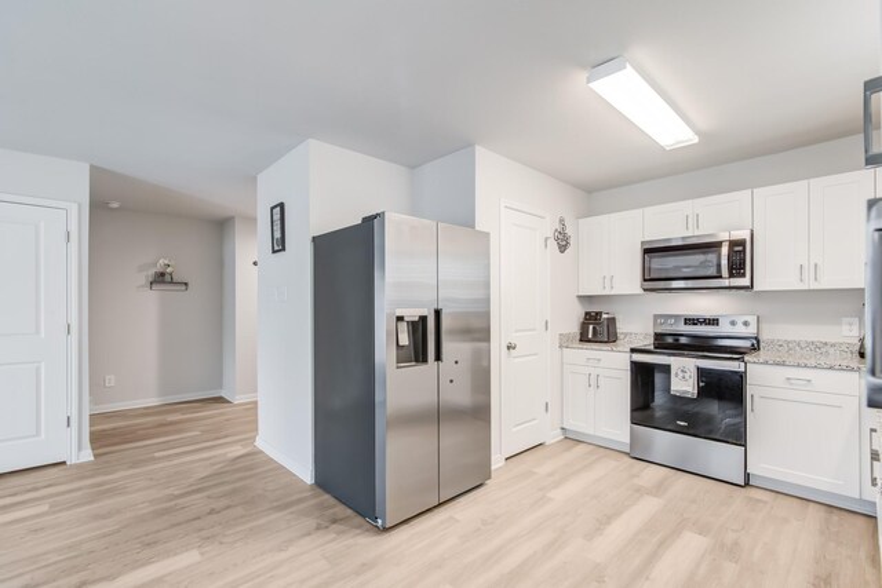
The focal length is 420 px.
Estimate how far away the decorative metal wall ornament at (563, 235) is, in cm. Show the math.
Endpoints: (558, 217), (568, 248)
Real span ≈ 31.8 cm
Span in pixels = √((568 − 558)² + (248 − 217)²) = 33 px
Distance from the camera = focal length × real span / span in pixels = 420 × 31.8 / 33 = 404.7 cm
